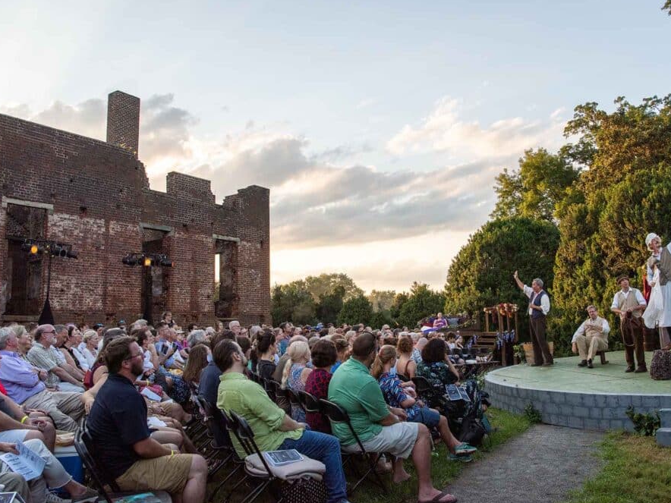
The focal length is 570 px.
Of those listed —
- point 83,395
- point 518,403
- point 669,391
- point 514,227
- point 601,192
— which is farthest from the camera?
point 514,227

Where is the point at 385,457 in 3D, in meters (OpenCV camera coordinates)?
(0.53, 2.14, 5.92)

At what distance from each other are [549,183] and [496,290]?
924cm

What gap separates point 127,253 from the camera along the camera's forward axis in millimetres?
17956

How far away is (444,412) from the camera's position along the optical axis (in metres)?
6.86

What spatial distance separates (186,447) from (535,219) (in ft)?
81.2

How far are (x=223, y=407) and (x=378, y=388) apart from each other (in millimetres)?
1356

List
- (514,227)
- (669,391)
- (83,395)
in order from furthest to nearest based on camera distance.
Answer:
1. (514,227)
2. (669,391)
3. (83,395)

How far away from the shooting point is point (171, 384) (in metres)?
7.94

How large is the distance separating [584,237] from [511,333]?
3.94 meters

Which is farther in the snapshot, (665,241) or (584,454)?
(665,241)

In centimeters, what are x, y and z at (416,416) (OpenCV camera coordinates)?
(84, 171, 590)

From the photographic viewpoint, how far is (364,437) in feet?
16.6

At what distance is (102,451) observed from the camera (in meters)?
3.85

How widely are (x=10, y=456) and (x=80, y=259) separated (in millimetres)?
13865

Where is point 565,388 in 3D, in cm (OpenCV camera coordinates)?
(340, 201, 831)

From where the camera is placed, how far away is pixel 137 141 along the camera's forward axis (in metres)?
21.8

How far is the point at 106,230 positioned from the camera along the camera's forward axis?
689 inches

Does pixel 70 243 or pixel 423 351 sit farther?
pixel 70 243

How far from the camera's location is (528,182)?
31270mm

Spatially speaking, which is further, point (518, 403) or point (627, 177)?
point (627, 177)

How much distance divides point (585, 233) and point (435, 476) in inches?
560

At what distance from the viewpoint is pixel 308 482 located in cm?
451
